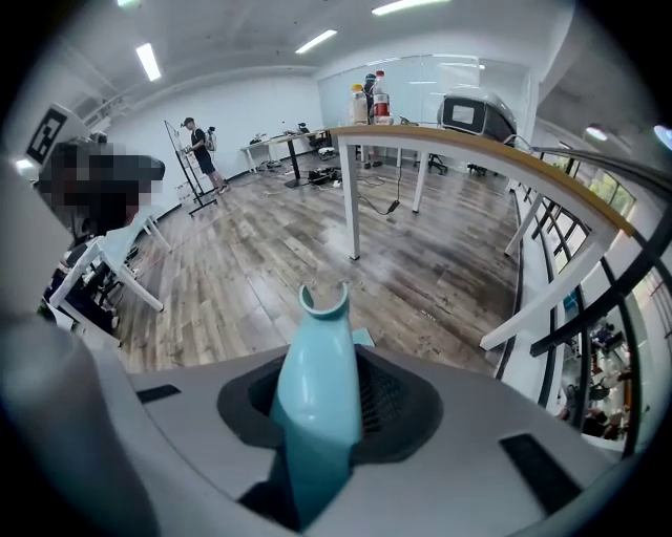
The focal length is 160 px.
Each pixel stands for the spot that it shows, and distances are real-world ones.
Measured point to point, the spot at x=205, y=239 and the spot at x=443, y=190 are 317 cm apart.
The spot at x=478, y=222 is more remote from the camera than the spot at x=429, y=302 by 46 cm.
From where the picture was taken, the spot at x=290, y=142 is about 190 cm away.
